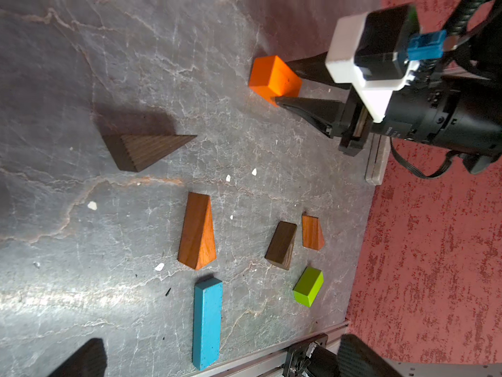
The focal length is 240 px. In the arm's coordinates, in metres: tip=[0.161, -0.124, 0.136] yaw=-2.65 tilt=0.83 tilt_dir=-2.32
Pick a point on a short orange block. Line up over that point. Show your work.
Short orange block: pixel (273, 81)
Spot straight below the gripper: (101, 255)
Gap right in the image ≈ 0.178 m
Gap up in the image ≈ 0.140 m
Image right, in the arm's axes = (cos(yaw), sin(yaw)) = (cos(-2.65), sin(-2.65)) = (-0.882, -0.472)
Image up, in the arm's axes = (-sin(yaw), cos(yaw)) = (0.472, -0.882)
Move = gap right × image right + gap up × image up = 0.178 × (-0.882, -0.472) + 0.140 × (0.472, -0.882) = (-0.091, -0.207) m
Target = tip + move = (0.161, -0.124) + (-0.091, -0.207) = (0.070, -0.331) m
Distance to move = √((-0.091)² + (-0.207)²) = 0.226 m
Lined up before the move (within 0.02 m)? 0.226 ≥ 0.02, so no
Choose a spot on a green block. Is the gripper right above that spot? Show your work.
Green block: pixel (311, 281)
Spot straight below the gripper: (101, 255)
Gap right in the image ≈ 0.340 m
Gap up in the image ≈ -0.144 m
Image right, in the arm's axes = (cos(yaw), sin(yaw)) = (cos(-2.65), sin(-2.65)) = (-0.882, -0.472)
Image up, in the arm's axes = (-sin(yaw), cos(yaw)) = (0.472, -0.882)
Move = gap right × image right + gap up × image up = 0.340 × (-0.882, -0.472) + (-0.144) × (0.472, -0.882) = (-0.368, -0.033) m
Target = tip + move = (0.161, -0.124) + (-0.368, -0.033) = (-0.207, -0.157) m
Distance to move = √((-0.368)² + (-0.033)²) = 0.369 m
Lined up (within 0.02 m)? 0.369 ≥ 0.02, so no
